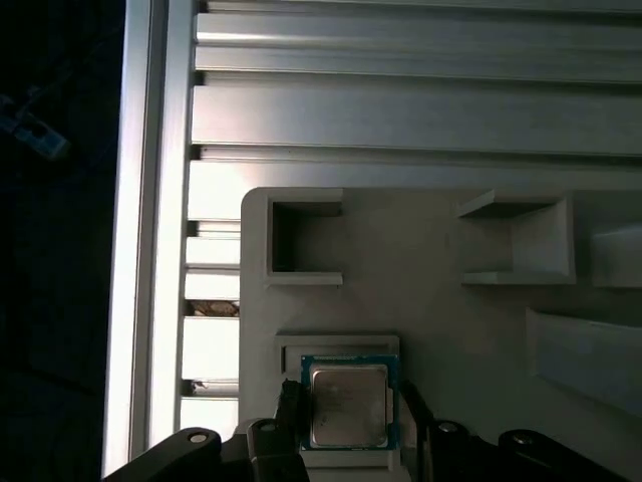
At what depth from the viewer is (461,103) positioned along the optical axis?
0.686ft

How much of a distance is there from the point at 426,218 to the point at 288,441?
5.10 inches

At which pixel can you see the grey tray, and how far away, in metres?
[430,302], 0.195 metres

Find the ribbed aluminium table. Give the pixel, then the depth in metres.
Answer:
(401, 111), 0.208 metres

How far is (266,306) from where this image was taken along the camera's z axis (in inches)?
7.61

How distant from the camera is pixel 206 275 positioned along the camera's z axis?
0.662ft

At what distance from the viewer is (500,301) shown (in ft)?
0.64

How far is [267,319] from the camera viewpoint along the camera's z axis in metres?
0.19

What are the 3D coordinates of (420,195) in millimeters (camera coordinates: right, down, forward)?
(50, -25, 198)

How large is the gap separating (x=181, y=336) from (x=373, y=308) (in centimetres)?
9.8

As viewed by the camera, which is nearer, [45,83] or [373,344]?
[373,344]

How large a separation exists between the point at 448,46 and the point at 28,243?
3.805 ft

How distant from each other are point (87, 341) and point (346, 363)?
1074 millimetres

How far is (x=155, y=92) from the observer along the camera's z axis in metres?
0.21

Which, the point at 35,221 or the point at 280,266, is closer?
the point at 280,266

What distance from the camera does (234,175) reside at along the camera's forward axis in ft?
0.67

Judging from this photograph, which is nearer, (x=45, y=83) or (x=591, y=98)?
(x=591, y=98)

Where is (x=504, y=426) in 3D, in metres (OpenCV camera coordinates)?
(0.090, 0.088, 0.192)

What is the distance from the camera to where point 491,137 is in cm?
20.8
